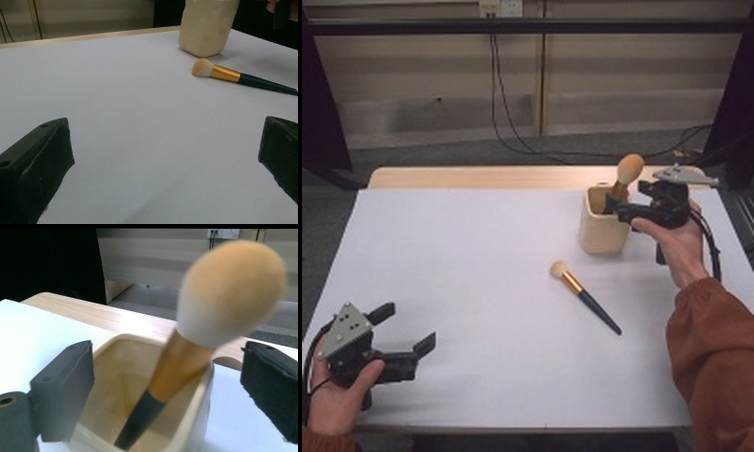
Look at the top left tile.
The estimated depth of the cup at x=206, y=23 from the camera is 37.2 centimeters.
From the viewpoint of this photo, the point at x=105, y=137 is 20.7 centimeters away.
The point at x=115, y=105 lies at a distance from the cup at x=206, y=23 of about 24.2 centimeters.
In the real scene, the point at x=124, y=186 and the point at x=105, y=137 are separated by 5.9 centimeters, point to point.
